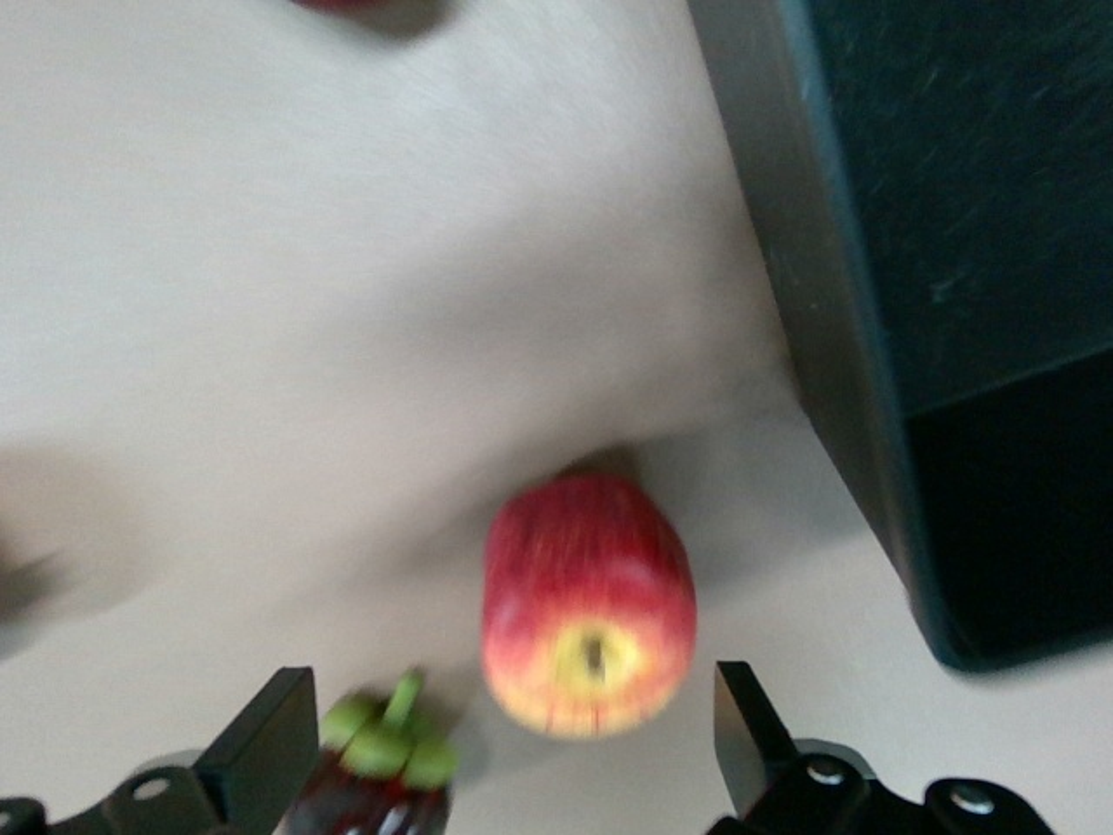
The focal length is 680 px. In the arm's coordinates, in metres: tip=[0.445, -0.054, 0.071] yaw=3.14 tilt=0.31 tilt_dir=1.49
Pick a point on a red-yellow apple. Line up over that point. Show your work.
Red-yellow apple: pixel (588, 606)
Where the gripper would land: (524, 629)
Offset right in the picture: about 0.018 m
Offset up in the picture: about 0.006 m
Picture right, in the arm's axes = (cos(yaw), sin(yaw)) = (cos(3.14), sin(3.14)) = (-1.000, 0.002)
Picture up, in the arm's axes = (-sin(yaw), cos(yaw)) = (-0.002, -1.000)
Move = offset right * picture right + offset up * picture up = 0.018 * (-1.000, 0.002) + 0.006 * (-0.002, -1.000) = (-0.018, -0.006) m
Goal = tip + move = (0.445, -0.054) + (-0.018, -0.006) = (0.427, -0.060) m
Distance to move = sqrt((-0.018)^2 + (-0.006)^2) = 0.019 m
Lined up to begin with (within 0.02 m)? 0.019 < 0.02, so yes
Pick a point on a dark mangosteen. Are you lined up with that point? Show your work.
Dark mangosteen: pixel (369, 778)
Where the gripper would land: (524, 629)
Offset right in the picture: about -0.061 m
Offset up in the picture: about -0.086 m
Picture right, in the arm's axes = (cos(yaw), sin(yaw)) = (cos(3.14), sin(3.14)) = (-1.000, 0.002)
Picture up, in the arm's axes = (-sin(yaw), cos(yaw)) = (-0.002, -1.000)
Move = offset right * picture right + offset up * picture up = -0.061 * (-1.000, 0.002) + (-0.086) * (-0.002, -1.000) = (0.061, 0.086) m
Goal = tip + move = (0.445, -0.054) + (0.061, 0.086) = (0.506, 0.032) m
Distance to move = sqrt(0.061^2 + 0.086^2) = 0.105 m
Lined up (within 0.02 m)? 0.105 >= 0.02, so no
